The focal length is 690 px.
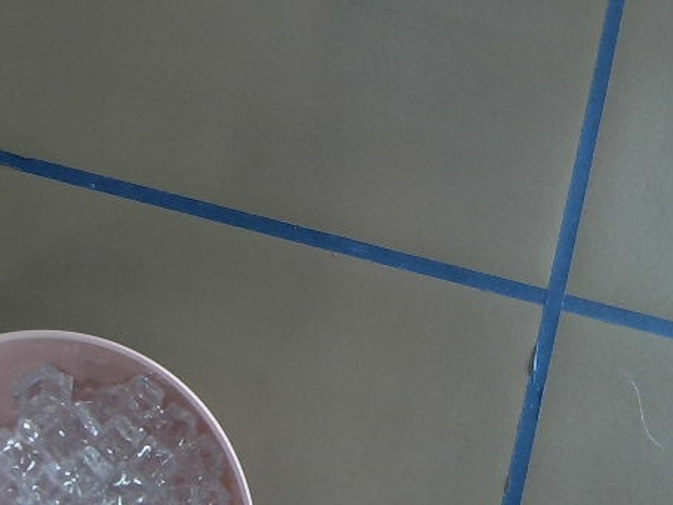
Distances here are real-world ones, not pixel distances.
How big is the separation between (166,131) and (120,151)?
3.1cm

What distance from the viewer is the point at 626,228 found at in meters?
0.420

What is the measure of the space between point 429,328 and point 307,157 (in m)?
0.127

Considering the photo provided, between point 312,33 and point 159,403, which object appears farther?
point 312,33

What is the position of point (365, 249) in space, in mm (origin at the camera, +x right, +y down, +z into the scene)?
(17, -2, 416)

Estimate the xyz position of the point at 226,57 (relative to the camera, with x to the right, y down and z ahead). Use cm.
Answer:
(-7.0, -12.4, 42.6)

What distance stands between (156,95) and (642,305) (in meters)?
0.323

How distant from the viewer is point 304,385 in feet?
1.338

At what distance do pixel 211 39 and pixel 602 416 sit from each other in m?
0.330

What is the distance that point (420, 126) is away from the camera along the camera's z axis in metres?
0.424

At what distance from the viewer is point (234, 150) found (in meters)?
0.420

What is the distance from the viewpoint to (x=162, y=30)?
42.7 cm

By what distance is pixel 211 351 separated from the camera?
16.08 inches

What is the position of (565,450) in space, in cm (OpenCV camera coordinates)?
(13.3, 11.5, 40.8)

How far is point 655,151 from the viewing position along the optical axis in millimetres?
425

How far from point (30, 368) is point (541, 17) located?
14.43 inches

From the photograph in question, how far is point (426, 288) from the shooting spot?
0.415 meters

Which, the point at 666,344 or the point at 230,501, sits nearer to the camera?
the point at 230,501

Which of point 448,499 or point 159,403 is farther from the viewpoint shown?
point 448,499

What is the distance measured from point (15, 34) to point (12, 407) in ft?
0.757

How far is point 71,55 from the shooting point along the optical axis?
0.424m
